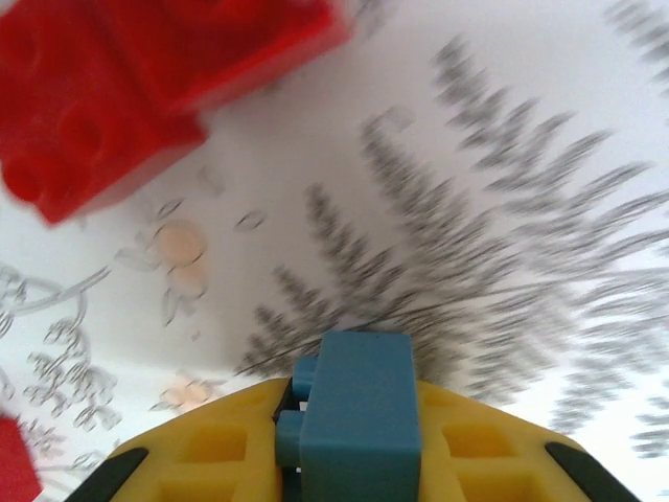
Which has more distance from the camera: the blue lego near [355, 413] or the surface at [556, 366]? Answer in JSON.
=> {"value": "surface at [556, 366]"}
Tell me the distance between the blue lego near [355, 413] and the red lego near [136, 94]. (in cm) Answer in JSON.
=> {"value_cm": 6.6}
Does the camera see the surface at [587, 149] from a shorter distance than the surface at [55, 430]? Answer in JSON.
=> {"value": true}
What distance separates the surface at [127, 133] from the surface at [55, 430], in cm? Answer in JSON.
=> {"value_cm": 11.0}
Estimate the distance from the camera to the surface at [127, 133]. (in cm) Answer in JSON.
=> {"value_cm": 6.9}
